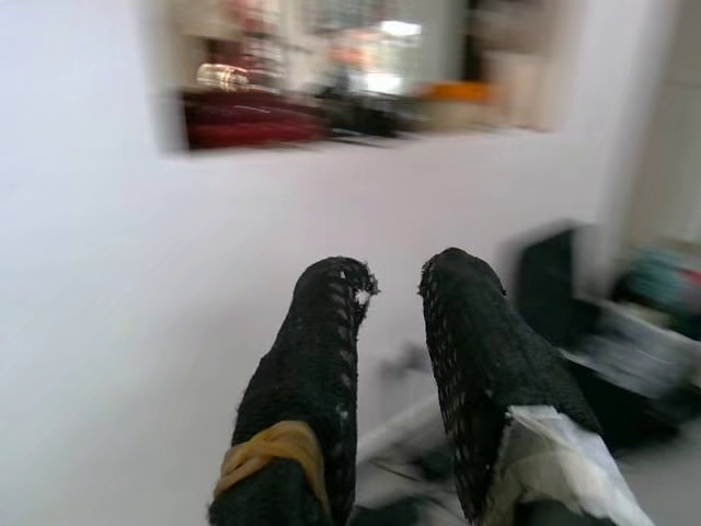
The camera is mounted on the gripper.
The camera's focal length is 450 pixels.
What depth does the camera see the point at x=546, y=495 at? Use a full sentence. -> The z-distance from the camera to the point at x=546, y=495 is 5.6 centimetres.
is the camera less than 25 centimetres away from the point at x=127, y=21 -> no
I'd like the distance from the camera to the point at x=294, y=465. Use a full sentence. -> The point at x=294, y=465 is at a depth of 6.3 centimetres.
Distance from the point at x=221, y=116 to the point at x=127, y=21? Use a full sentence. -> The segment joining the point at x=127, y=21 and the point at x=221, y=116 has a length of 22.8 centimetres.
In the actual world, the point at x=546, y=495 is how far from the point at x=302, y=467? Use a full sentence. -> Going straight from the point at x=546, y=495 to the point at x=302, y=467 covers 3.2 centimetres.
Does the point at x=221, y=116 or the point at x=500, y=487 sit farther from the camera? Use a full sentence. -> Comparing the point at x=500, y=487 and the point at x=221, y=116, the more distant object is the point at x=221, y=116.
